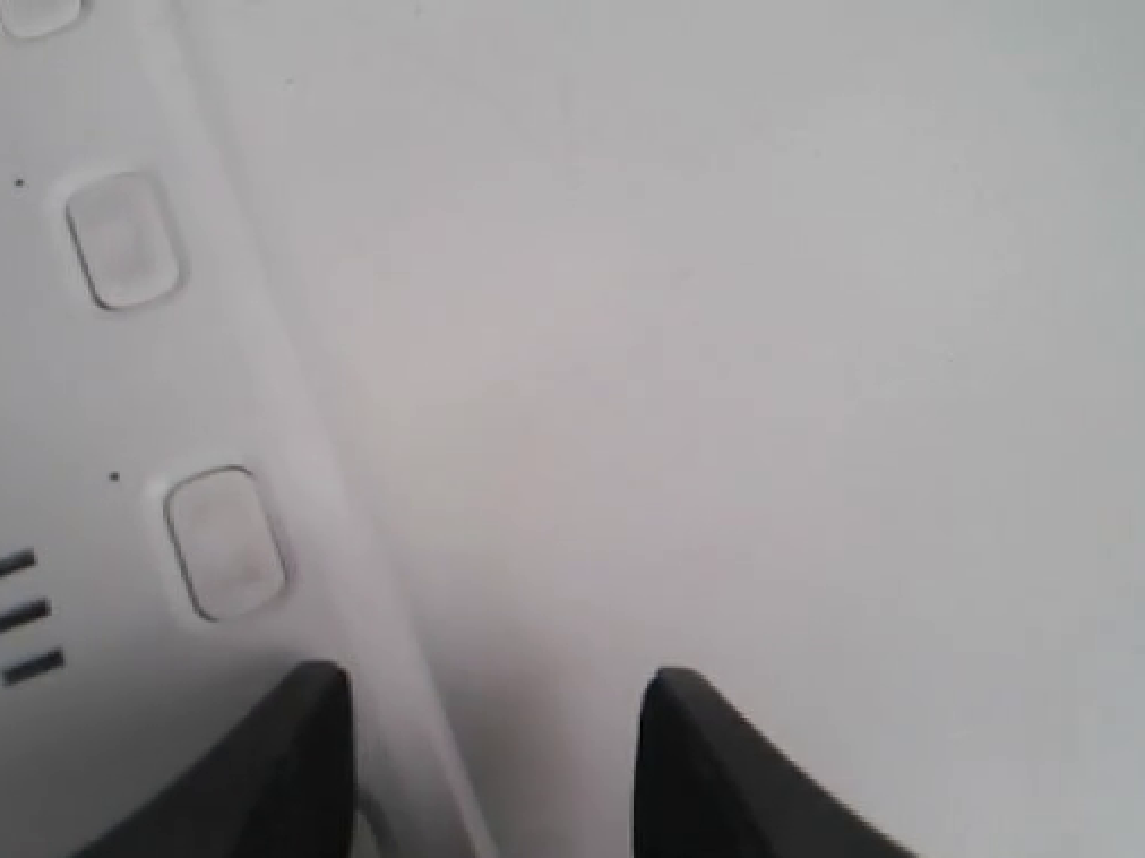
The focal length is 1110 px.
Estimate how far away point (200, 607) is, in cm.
13.3
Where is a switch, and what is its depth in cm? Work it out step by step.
Position in the image: (222, 537)
Edges: (202, 477), (247, 612)
Apparent size = √((247 - 202)² + (612 - 477)²) = 142 px
Real size ≈ 1.8 cm
Depth = focal length · real size / apparent size = 1110 · 1.8 / 142 = 14.1 cm
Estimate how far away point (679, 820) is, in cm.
10.1
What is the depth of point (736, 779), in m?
0.09
